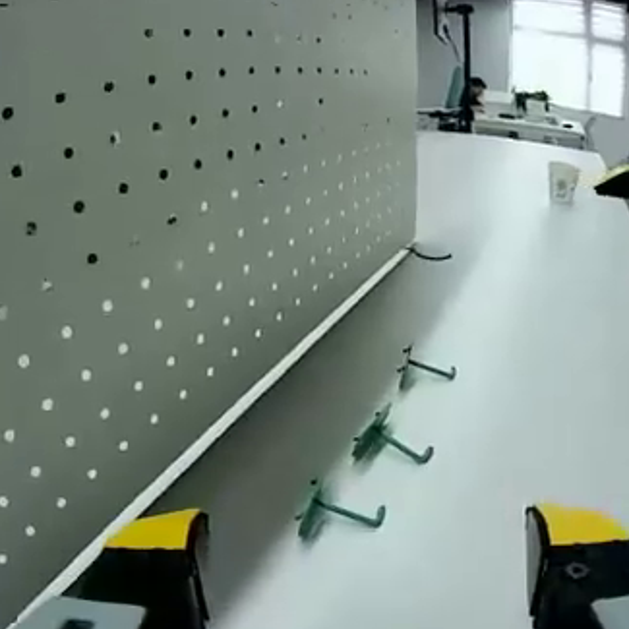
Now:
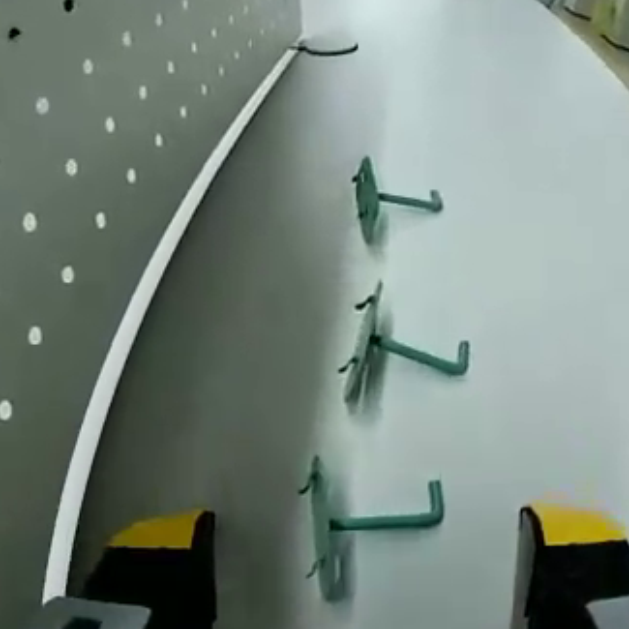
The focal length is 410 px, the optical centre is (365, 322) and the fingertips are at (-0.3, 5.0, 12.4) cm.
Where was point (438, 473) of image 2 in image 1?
[388, 505]
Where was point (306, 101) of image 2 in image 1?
[401, 293]
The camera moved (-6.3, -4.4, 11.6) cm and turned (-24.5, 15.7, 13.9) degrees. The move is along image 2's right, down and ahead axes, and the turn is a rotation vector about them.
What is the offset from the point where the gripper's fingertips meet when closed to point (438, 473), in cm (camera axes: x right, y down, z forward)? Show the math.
Match in image 1: (388, 505)
Lens distortion: large, but it mostly cancels out here
With the camera's turn undone = (388, 505) rotated by (24.5, -15.7, -13.9) degrees = (297, 324)
Shift in y = 324 - 473 = -149 px
Pixels from centre = 324 - 322 = 2 px
Depth = (focal length * move down - pixels from centre * move ahead) / shift = (410 * (-4.4) - 2 * 11.6) / (-149) = (-1804 - 23.2) / (-149) = -1827.2 / (-149) = 12.3 cm
Right of the camera: about 2.3 cm
Down from the camera: about 4.7 cm
From the fingertips = (right, down, depth) - fingertips = (2.3, 4.7, 12.3) - (-0.3, 5.0, 12.4) = (2.6, -0.3, -0.1) cm
Between the fingers? maybe
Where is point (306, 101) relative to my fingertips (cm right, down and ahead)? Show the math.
Match in image 1: (401, 293)
Lens distortion: too large to triangulate
Depth: about 26.1 cm
Right of the camera: about -4.2 cm
Down from the camera: about -15.8 cm
From the fingertips = (right, down, depth) - fingertips = (-4.2, -15.8, 26.1) - (-0.3, 5.0, 12.4) = (-3.9, -20.8, 13.7) cm
Between the fingers? no
